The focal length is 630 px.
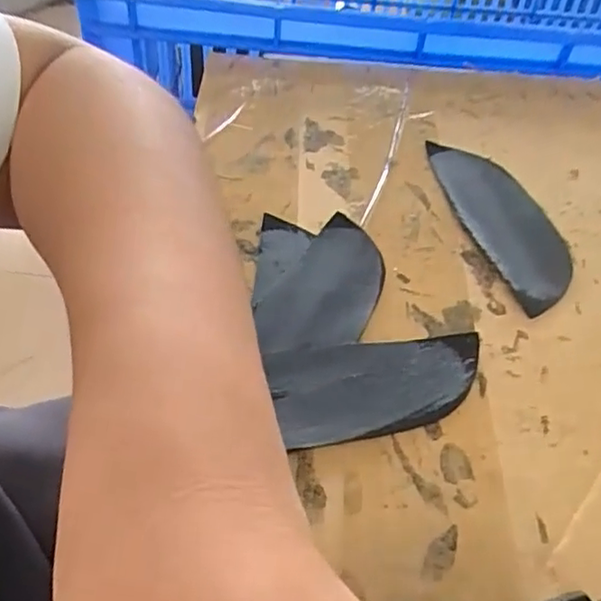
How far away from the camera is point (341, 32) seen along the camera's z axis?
0.481 metres

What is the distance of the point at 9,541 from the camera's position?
37.9cm

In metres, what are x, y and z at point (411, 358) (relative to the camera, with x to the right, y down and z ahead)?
(0.049, 0.026, 0.278)

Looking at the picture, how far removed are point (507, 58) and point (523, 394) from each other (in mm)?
332

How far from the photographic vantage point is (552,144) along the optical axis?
0.405 meters

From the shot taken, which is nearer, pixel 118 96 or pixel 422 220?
pixel 118 96

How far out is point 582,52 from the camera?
0.498 metres

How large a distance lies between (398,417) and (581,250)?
0.155 metres

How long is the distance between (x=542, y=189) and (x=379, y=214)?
0.341ft

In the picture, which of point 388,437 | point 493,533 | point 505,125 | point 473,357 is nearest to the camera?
point 493,533

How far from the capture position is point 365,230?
336 millimetres

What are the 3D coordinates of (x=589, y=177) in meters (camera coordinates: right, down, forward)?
(0.175, -0.075, 0.384)

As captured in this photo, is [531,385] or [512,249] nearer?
[531,385]

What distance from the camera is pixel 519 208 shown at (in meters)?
0.359

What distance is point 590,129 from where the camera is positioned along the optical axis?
0.417m

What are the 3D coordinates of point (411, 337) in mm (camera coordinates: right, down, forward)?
(51, 17, 289)

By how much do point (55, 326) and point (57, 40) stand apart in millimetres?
1241

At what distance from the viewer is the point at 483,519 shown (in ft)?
0.755

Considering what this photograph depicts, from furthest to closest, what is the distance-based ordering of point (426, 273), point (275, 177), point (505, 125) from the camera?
point (505, 125) → point (275, 177) → point (426, 273)

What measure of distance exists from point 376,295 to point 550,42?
30.4 cm

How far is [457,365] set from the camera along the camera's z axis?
0.910 ft

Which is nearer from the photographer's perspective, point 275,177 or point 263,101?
point 275,177

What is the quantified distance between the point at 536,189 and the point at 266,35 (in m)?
0.247
